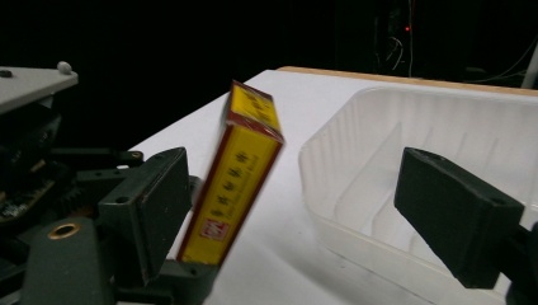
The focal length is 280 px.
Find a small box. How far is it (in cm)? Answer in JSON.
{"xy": [251, 139], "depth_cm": 10.0}
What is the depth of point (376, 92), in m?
0.268
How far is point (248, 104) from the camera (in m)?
0.117
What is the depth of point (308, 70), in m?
0.642
